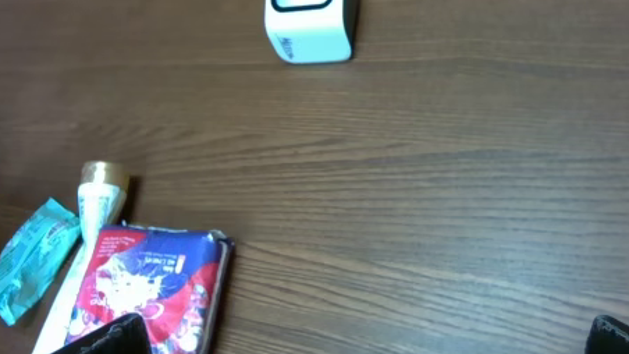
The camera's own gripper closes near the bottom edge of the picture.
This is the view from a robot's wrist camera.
Tell me how the hand must move, in its own frame, to be at the small white box-shaped scanner.
[A] right 5.8 cm; up 3.3 cm; forward 42.2 cm [B] left 5.8 cm; down 3.3 cm; forward 42.2 cm [C] left 5.8 cm; up 3.3 cm; forward 42.2 cm [D] right 5.8 cm; down 3.3 cm; forward 42.2 cm

C

